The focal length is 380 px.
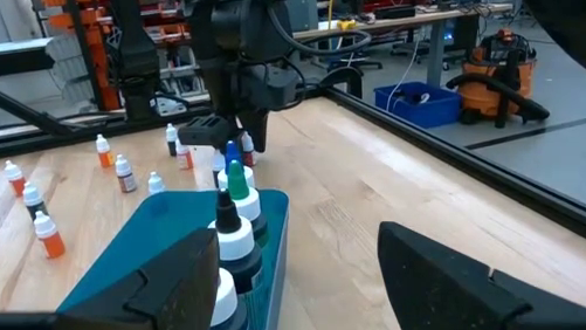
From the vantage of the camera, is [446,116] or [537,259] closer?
[537,259]

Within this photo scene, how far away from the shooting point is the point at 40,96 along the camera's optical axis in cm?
333.5

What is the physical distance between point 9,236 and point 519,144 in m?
2.57

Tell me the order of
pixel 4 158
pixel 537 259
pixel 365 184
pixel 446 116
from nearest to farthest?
1. pixel 537 259
2. pixel 365 184
3. pixel 4 158
4. pixel 446 116

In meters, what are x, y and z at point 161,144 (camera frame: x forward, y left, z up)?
(0.610, 0.218, 0.034)

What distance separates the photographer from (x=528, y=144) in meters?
2.33

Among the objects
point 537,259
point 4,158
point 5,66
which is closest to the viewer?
point 537,259

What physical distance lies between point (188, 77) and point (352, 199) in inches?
76.04

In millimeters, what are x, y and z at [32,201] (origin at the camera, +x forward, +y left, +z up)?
(376, 277, -39)

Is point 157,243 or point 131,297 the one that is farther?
point 157,243

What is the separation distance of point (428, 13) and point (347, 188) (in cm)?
266.9

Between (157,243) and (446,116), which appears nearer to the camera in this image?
(157,243)

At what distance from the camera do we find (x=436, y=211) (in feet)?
1.29

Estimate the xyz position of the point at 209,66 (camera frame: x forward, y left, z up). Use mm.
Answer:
(424, 95, 112)

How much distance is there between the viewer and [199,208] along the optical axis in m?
0.33

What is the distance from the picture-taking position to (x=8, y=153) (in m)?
0.60

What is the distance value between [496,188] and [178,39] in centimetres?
196.6

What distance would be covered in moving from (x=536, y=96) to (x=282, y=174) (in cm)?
320.2

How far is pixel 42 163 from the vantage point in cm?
57.0

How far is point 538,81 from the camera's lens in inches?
132.57

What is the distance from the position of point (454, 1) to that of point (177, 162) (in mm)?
3289

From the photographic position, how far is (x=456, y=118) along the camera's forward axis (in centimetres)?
272.1

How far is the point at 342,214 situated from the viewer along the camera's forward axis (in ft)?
1.32
